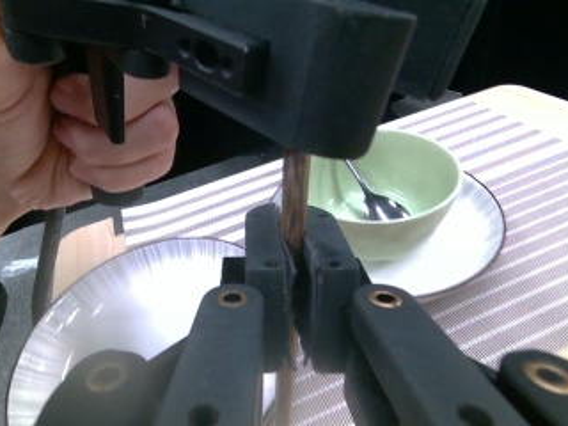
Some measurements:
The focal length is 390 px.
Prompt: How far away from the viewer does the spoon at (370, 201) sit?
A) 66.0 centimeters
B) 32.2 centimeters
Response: B)

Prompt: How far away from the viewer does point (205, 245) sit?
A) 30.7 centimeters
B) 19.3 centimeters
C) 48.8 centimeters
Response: A)

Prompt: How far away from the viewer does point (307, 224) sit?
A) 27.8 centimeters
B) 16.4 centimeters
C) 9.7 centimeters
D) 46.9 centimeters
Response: C)

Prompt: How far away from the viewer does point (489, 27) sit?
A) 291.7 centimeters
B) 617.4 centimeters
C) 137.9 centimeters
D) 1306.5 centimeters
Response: C)

